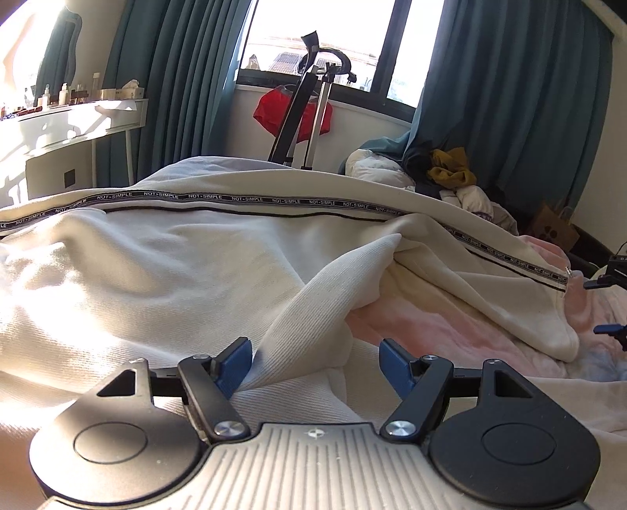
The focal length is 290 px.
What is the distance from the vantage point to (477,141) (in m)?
1.32

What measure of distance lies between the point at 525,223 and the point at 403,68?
1.18 meters

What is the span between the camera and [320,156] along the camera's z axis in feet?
4.79

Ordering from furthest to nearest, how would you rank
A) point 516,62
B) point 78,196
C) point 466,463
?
1. point 516,62
2. point 78,196
3. point 466,463

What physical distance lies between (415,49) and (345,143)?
0.76 m

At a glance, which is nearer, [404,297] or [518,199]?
[404,297]

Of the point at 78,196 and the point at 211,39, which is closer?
the point at 78,196

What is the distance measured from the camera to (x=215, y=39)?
1.07 m

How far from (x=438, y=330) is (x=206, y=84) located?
1555 mm

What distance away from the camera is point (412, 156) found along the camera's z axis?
1.16 m

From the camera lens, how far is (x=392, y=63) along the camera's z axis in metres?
1.30

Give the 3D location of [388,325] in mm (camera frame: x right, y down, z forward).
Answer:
(72, 50, 280)

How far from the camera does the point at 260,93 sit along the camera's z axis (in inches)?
52.16

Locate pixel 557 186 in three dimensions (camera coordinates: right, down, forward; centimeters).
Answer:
(160.5, -58.3, 136.4)

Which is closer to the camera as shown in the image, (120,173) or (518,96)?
(518,96)

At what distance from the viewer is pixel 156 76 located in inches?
45.96

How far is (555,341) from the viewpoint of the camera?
11.12 inches

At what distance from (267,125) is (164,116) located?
0.65 meters

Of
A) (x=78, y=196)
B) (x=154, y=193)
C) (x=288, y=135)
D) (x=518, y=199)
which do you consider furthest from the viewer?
(x=518, y=199)

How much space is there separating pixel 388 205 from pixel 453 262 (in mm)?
131

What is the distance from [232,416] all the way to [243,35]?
1714 millimetres

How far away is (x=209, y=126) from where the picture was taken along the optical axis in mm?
1309

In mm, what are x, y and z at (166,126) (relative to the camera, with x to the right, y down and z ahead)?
(-842, -833, 1330)
